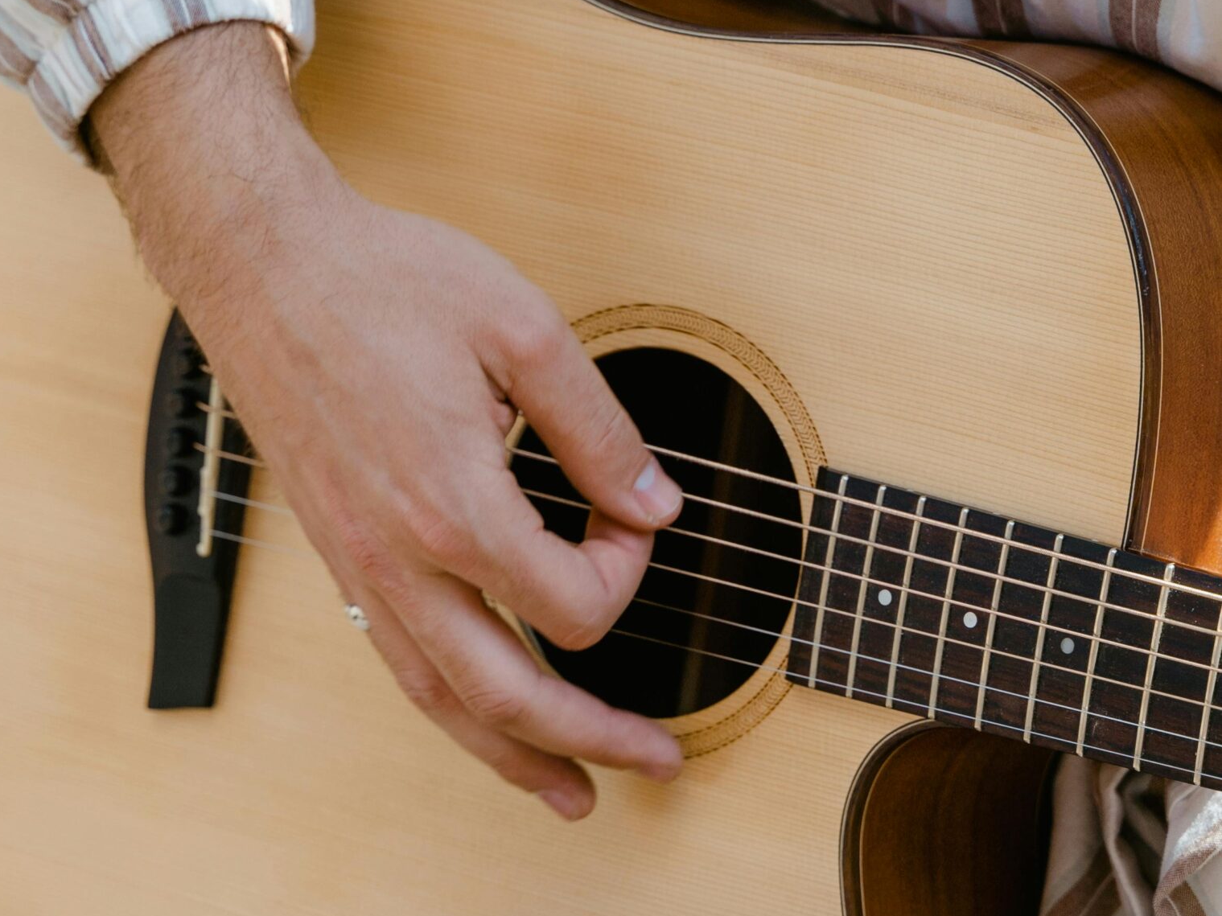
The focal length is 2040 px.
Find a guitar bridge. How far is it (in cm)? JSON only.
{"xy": [191, 523], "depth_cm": 67.5}
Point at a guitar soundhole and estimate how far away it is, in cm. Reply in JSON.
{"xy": [697, 552], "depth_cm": 61.8}
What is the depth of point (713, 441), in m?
0.61
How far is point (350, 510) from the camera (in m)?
0.60
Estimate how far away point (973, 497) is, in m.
0.58
